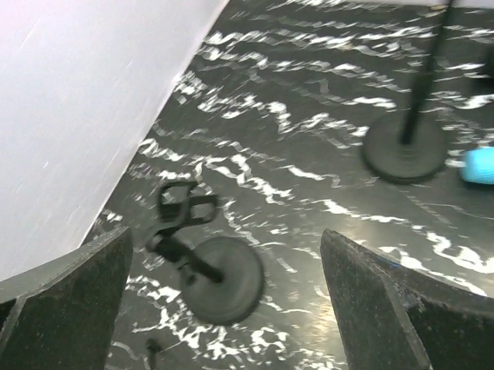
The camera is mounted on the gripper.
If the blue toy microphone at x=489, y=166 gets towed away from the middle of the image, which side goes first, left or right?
right
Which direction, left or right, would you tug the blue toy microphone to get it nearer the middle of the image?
left
